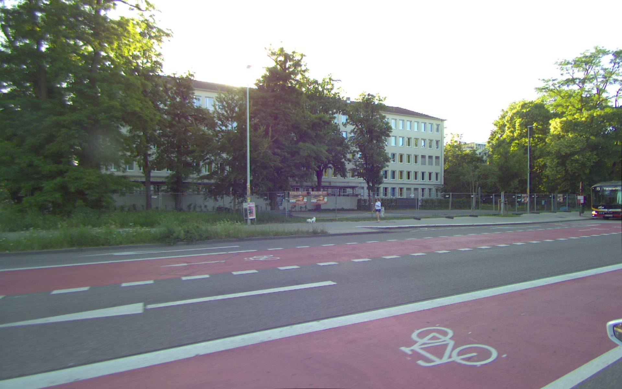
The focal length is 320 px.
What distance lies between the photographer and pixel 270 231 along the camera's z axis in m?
13.9

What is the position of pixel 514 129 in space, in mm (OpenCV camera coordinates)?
(33918, -10941, 53790)

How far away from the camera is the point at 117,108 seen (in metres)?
17.2

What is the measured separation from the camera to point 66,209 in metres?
16.4

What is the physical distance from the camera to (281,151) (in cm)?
2584

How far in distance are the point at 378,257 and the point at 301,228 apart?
281 inches

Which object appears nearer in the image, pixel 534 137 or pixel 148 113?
pixel 148 113

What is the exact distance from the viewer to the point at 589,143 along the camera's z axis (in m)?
42.1

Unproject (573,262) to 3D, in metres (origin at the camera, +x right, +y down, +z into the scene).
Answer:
(6.06, 1.47, 7.43)

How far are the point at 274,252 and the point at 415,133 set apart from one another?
199 feet

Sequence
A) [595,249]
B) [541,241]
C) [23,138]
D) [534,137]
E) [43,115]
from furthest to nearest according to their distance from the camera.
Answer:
[534,137] > [23,138] > [43,115] > [541,241] > [595,249]

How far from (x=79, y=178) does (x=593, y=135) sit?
53157mm

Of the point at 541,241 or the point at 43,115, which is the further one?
the point at 43,115

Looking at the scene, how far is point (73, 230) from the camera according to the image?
10.7 m

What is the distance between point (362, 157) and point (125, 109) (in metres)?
36.8

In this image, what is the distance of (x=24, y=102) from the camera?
641 inches

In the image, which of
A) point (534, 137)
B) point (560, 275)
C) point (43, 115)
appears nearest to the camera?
point (560, 275)

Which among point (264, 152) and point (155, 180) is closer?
point (264, 152)

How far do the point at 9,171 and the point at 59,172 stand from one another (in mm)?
3359

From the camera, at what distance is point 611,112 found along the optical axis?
134 ft

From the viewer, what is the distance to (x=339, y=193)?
5809cm

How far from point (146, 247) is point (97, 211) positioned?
27.5 feet

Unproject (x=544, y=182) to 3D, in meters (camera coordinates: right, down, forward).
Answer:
(35.20, -2.18, 48.61)
